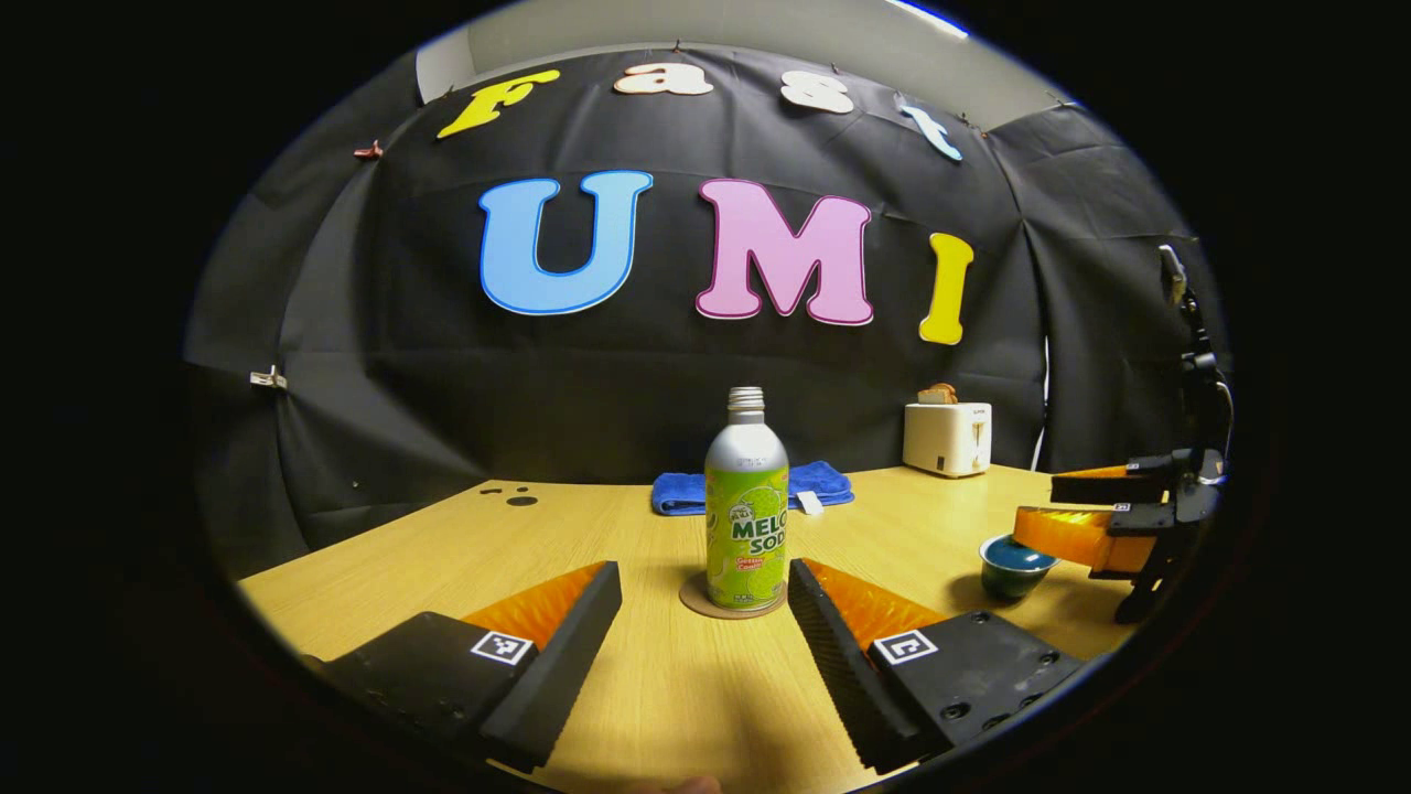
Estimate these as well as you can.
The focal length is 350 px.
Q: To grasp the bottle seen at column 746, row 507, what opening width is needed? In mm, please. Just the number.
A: 54
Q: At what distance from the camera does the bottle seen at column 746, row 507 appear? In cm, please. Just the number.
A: 21.6
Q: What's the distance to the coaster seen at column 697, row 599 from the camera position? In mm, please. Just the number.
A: 243
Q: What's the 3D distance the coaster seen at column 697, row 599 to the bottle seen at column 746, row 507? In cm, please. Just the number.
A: 11.1
